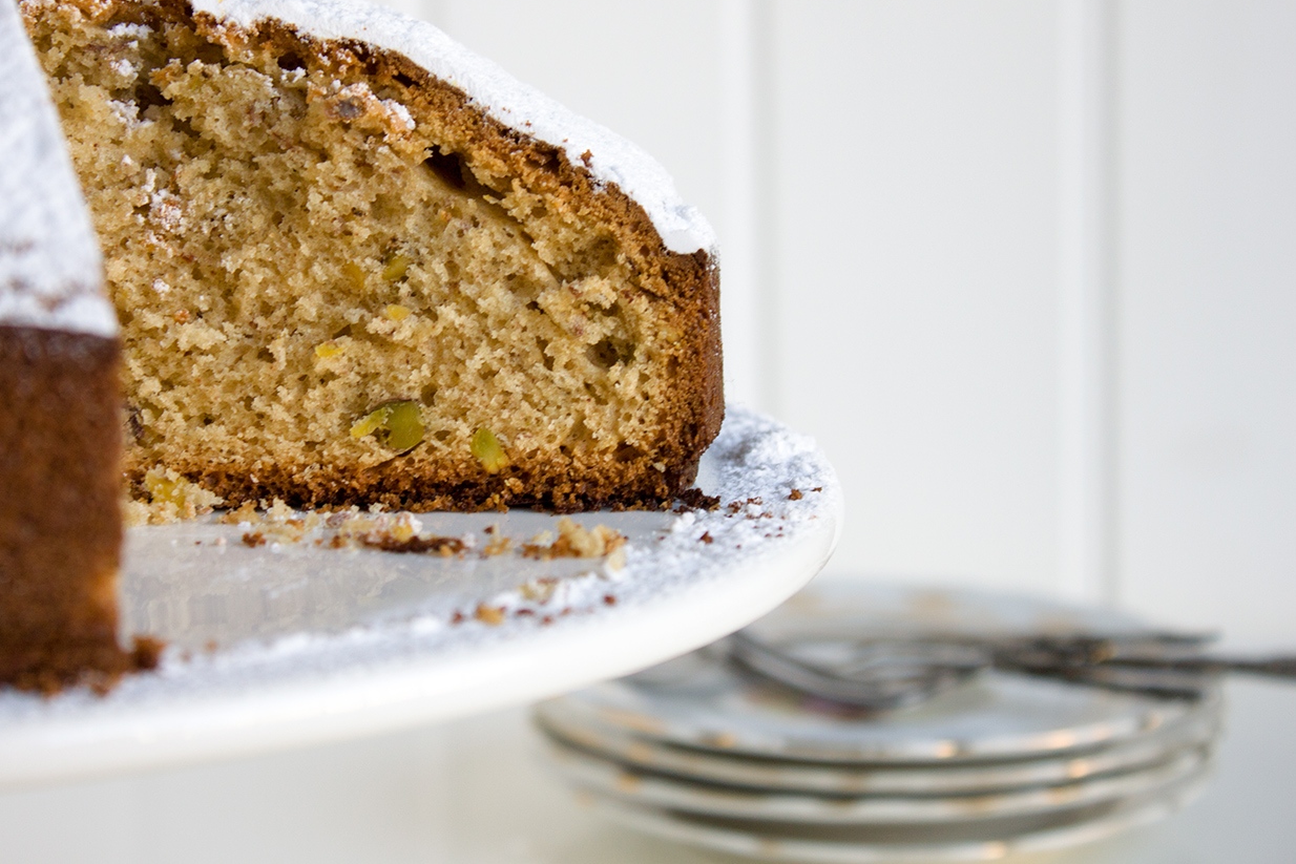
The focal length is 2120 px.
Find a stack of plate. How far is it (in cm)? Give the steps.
Pixel: (884, 764)
Endpoints: (549, 746), (1214, 740)
Size in the image = sqrt((1214 - 549)^2 + (746 - 740)^2) = 665 px
Actual size ≈ 19.0 cm
Depth = focal length * actual size / size in the image = 2120 * 19.0 / 665 = 60.6 cm
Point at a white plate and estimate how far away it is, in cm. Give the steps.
Pixel: (878, 779)
Endpoints: (537, 719), (1208, 743)
Size in the image = sqrt((1208 - 537)^2 + (743 - 719)^2) = 671 px
Actual size ≈ 18.7 cm
Depth = focal length * actual size / size in the image = 2120 * 18.7 / 671 = 59.1 cm
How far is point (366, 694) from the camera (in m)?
0.366
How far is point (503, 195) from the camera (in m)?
0.520
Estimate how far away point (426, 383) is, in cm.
53.3
